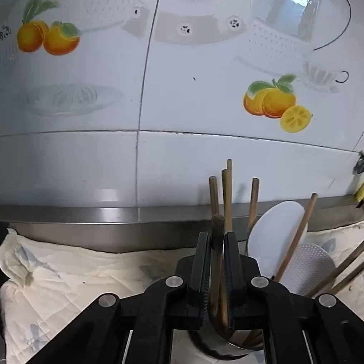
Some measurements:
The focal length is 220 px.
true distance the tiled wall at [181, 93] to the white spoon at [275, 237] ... 17.6 centimetres
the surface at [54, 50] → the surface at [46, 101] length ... 4.9 centimetres
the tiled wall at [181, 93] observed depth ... 19.2 centimetres
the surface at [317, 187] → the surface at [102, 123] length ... 34.4 centimetres
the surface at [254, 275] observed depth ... 8.3 centimetres
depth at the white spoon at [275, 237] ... 21.9 centimetres
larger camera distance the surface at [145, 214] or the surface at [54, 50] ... the surface at [145, 214]
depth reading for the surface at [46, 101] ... 17.0 centimetres
